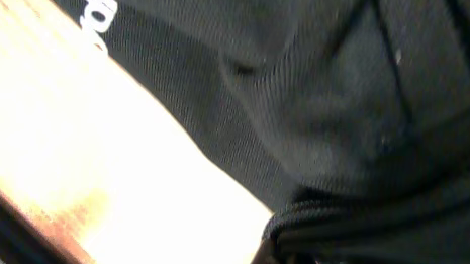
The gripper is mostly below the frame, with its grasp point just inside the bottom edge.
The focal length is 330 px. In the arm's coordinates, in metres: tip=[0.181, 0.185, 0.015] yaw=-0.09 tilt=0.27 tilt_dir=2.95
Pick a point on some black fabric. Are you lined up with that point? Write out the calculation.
Black fabric: pixel (382, 86)
Going straight down, the gripper lands at: (300, 207)
Error right in the picture ≈ 0.022 m
Error up in the picture ≈ 0.052 m
Picture right, in the arm's axes = (cos(yaw), sin(yaw)) = (cos(-0.09), sin(-0.09)) = (0.996, -0.090)
Picture up, in the arm's axes = (-sin(yaw), cos(yaw)) = (0.090, 0.996)
Move = error right · picture right + error up · picture up = 0.022 · (0.996, -0.090) + 0.052 · (0.090, 0.996) = (0.027, 0.050) m
New position = tip + move = (0.181, 0.185) + (0.027, 0.050) = (0.208, 0.235) m
Length of the move = √(0.027² + 0.050²) = 0.057 m
Lined up (within 0.02 m)? 0.057 ≥ 0.02, so no
